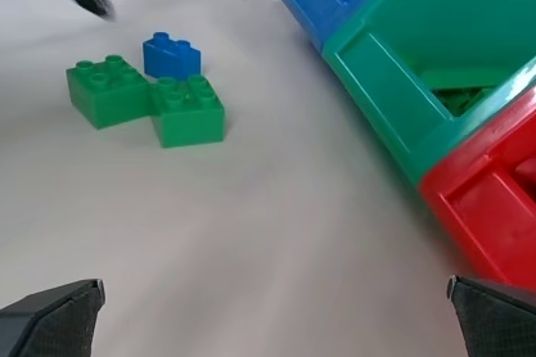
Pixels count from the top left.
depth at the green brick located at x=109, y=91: 24.7 cm
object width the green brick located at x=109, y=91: 4.1 cm
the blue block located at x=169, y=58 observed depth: 28.3 cm
